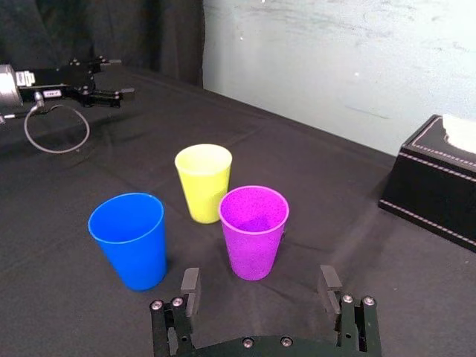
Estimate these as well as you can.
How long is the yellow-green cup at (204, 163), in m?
Approx. 0.096 m
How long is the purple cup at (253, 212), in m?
Approx. 0.093 m
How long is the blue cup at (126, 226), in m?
Approx. 0.091 m
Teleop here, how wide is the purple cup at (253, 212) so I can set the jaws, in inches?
Approx. 2.1 in
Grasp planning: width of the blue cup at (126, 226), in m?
Approx. 0.056 m
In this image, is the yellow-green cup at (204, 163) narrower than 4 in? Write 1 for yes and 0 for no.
1
